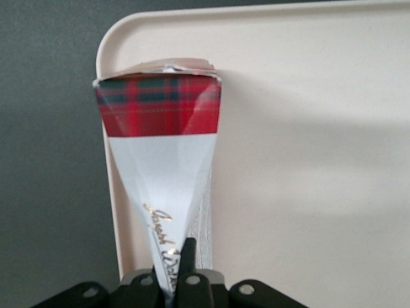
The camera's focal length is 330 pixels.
the long red cookie box near 161,152 z-depth = 4.6 inches
more remote of pixel 107,40 and pixel 287,215 = pixel 287,215
measured depth of pixel 199,303 = 3.9 inches
Euclidean the long red cookie box near 161,152–pixel 199,303 = 2.0 inches
lens-to-pixel 42,202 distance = 9.6 inches
pixel 99,114 camera depth = 9.1 inches
camera range to pixel 298,20 = 8.4 inches
